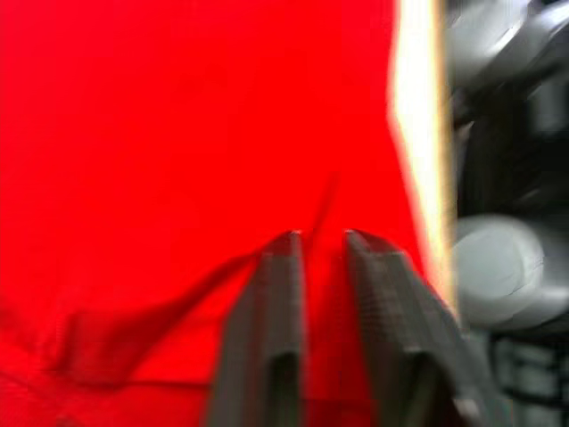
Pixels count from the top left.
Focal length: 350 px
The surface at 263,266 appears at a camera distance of 7.5 centimeters.
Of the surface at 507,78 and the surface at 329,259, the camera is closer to the surface at 329,259.
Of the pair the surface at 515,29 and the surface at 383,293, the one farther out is the surface at 515,29.
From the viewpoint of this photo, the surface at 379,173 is 11.5 centimeters away.
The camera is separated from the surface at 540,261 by 26.5 centimeters.
